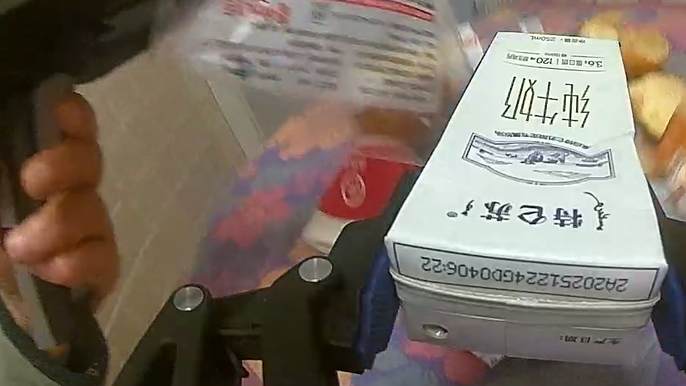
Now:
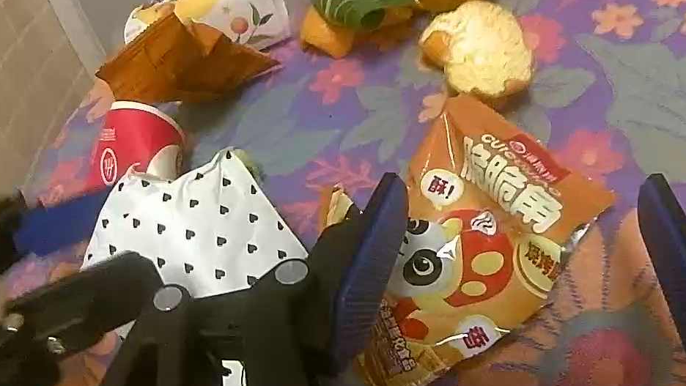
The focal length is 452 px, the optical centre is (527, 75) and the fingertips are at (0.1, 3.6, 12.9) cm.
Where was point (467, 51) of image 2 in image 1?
[652, 110]
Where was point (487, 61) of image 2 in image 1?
[669, 117]
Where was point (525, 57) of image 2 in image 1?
out of view
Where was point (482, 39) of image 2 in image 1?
[662, 101]
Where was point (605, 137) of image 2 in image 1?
out of view
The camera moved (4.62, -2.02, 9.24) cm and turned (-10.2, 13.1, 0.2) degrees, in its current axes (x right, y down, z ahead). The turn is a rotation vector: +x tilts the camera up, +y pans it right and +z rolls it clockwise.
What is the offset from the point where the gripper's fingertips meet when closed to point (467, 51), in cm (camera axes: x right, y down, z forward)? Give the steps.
Match in image 1: (652, 110)
Lens distortion: too large to triangulate
Depth: about 21.6 cm
Right of the camera = (x - centre x) * depth / focal length = (467 - 527) * 21.6 / 452 = -2.9 cm
Down from the camera = (y - centre y) * depth / focal length = (51 - 75) * 21.6 / 452 = -1.1 cm
Offset = (right, down, depth) - fingertips = (-2.9, -1.1, 21.6) - (0.1, 3.6, 12.9) = (-3.0, -4.7, 8.7) cm
Between the fingers? no
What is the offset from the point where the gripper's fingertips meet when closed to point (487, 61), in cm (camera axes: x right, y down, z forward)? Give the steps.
Match in image 1: (669, 117)
Lens distortion: too large to triangulate
Depth: about 20.9 cm
Right of the camera = (x - centre x) * depth / focal length = (487 - 527) * 20.9 / 452 = -1.8 cm
Down from the camera = (y - centre y) * depth / focal length = (61 - 75) * 20.9 / 452 = -0.6 cm
Offset = (right, down, depth) - fingertips = (-1.8, -0.6, 20.9) - (0.1, 3.6, 12.9) = (-1.9, -4.2, 8.0) cm
Between the fingers? no
